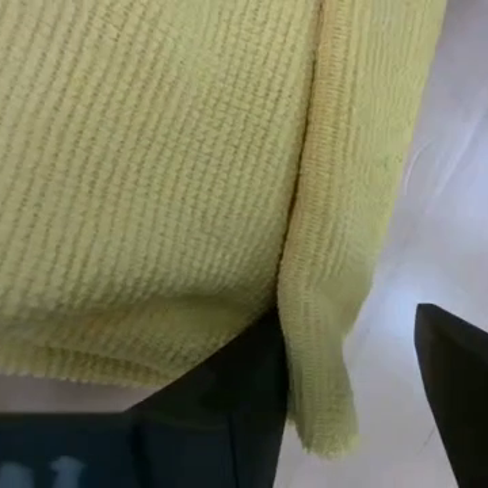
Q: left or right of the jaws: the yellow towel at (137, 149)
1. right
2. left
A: 2.
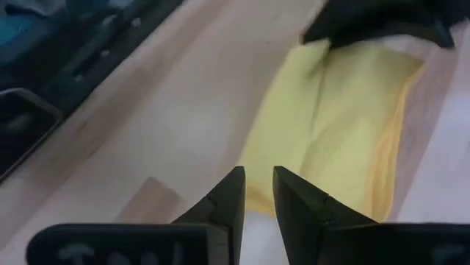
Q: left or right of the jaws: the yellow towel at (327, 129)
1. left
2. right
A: 2.
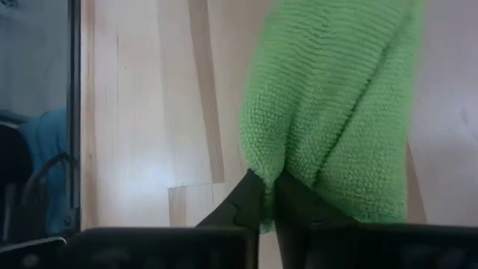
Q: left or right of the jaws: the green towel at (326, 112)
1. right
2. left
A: 1.
